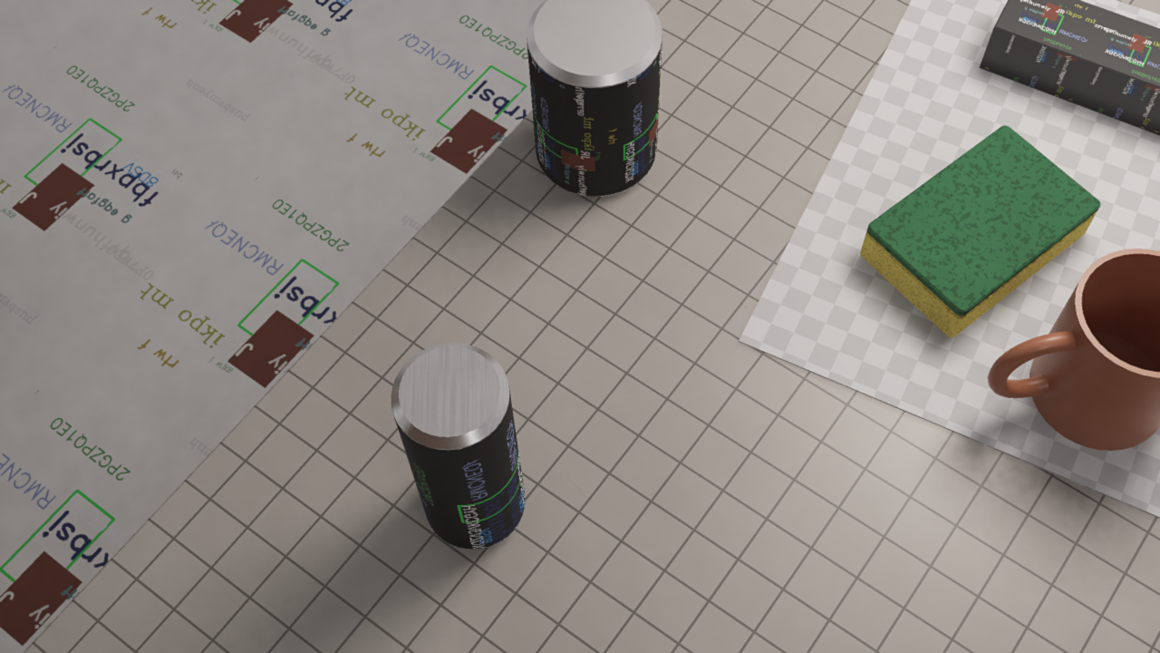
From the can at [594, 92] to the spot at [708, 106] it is 14.2 cm.
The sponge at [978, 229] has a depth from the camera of 75.4 cm.
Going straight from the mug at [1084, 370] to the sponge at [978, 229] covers 11.5 cm.
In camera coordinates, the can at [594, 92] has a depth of 72.0 cm.
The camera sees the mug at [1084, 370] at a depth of 67.3 cm.
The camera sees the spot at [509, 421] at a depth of 61.0 cm.
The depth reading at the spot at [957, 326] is 74.2 cm.
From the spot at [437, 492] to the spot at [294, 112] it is 131.8 cm.
